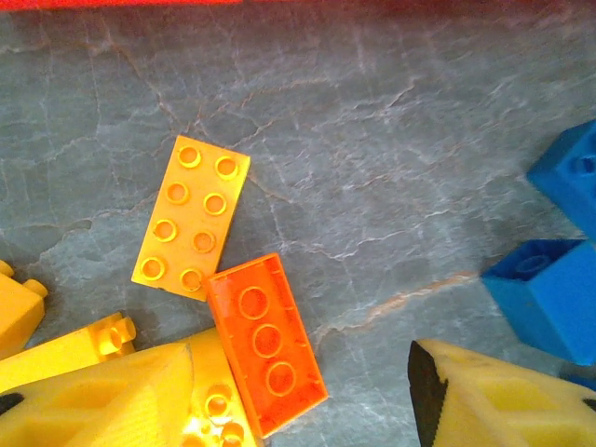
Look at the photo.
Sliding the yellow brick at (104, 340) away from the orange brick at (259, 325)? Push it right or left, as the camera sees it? Left
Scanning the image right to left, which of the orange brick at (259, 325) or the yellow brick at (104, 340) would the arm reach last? The yellow brick
